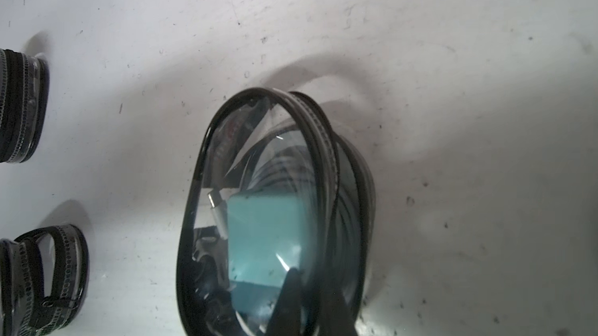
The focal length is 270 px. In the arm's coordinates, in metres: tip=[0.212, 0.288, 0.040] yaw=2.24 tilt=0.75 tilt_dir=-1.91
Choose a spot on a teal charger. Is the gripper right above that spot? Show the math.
Teal charger: at (265, 236)
Where the gripper would land: (311, 281)
Error right in the picture: about -0.019 m
Error up in the picture: about 0.013 m
Picture right, in the arm's axes = (cos(yaw), sin(yaw)) = (cos(2.24), sin(2.24)) = (-0.620, 0.784)
Picture up, in the arm's axes = (-sin(yaw), cos(yaw)) = (-0.784, -0.620)
Move = error right * picture right + error up * picture up = -0.019 * (-0.620, 0.784) + 0.013 * (-0.784, -0.620) = (0.002, -0.023) m
Target = tip + move = (0.212, 0.288) + (0.002, -0.023) = (0.214, 0.265) m
Length of the move = sqrt(0.002^2 + (-0.023)^2) = 0.023 m
Lined up (within 0.02 m)? 0.023 >= 0.02, so no
